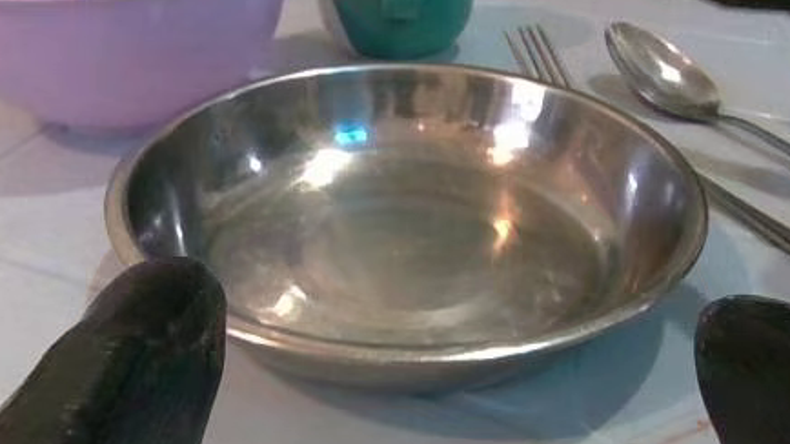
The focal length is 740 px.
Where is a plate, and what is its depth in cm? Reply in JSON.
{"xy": [406, 219], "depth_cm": 23.4}
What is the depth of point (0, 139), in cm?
28.6
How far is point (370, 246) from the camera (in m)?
0.224
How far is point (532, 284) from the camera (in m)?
0.209
